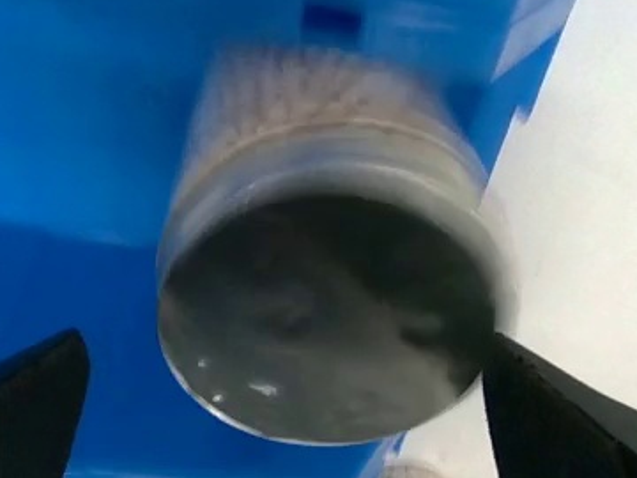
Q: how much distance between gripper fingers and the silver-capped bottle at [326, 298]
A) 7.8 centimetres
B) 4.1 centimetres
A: B)
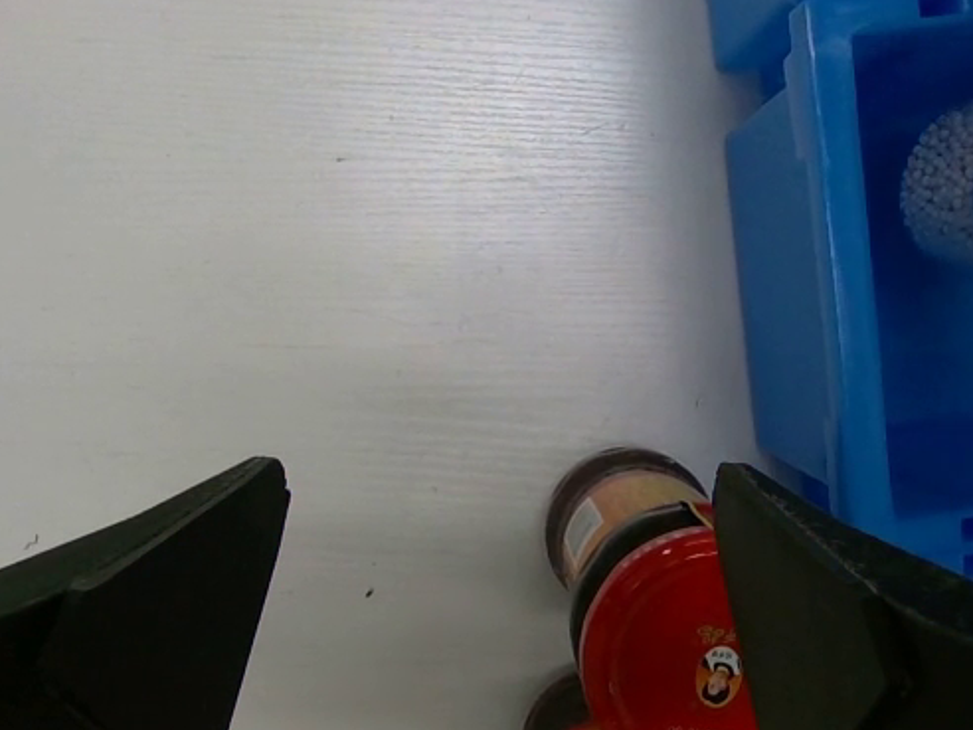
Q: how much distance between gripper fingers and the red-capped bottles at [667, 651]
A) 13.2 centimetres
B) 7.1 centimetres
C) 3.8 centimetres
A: B)
